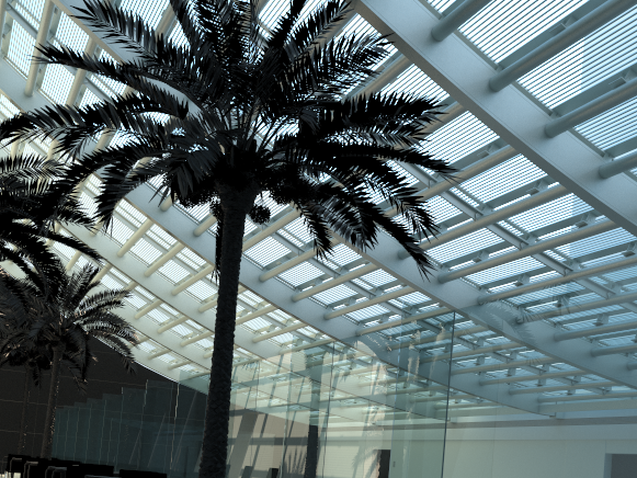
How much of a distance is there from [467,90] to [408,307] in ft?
15.8

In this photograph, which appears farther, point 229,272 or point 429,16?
point 429,16

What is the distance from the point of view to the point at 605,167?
41.8 feet

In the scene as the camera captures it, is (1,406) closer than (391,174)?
No

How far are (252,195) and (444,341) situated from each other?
154 inches

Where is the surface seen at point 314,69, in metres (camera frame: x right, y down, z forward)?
(-0.04, -1.76, 10.64)

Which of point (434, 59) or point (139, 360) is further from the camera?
point (139, 360)

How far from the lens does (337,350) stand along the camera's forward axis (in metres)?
10.9

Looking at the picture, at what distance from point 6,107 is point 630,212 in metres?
17.7

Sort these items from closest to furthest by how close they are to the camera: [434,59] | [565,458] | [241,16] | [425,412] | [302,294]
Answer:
1. [565,458]
2. [425,412]
3. [241,16]
4. [434,59]
5. [302,294]

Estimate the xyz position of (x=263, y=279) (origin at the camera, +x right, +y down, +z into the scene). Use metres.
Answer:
(-1.33, 0.99, 23.49)

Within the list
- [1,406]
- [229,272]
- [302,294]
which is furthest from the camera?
[1,406]

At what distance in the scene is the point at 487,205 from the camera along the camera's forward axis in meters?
15.8

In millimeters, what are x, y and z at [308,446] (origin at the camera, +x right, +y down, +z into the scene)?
(-117, 2348, 10674)

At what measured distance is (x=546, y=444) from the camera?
22.2 ft

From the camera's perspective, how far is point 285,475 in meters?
10.5

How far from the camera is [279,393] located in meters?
12.6

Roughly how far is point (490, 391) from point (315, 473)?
3.63 metres

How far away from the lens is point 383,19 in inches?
475

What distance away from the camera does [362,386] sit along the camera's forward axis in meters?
10.1

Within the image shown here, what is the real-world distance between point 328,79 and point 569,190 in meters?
4.14

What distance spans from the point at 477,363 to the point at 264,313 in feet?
60.4

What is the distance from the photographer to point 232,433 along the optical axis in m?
13.3
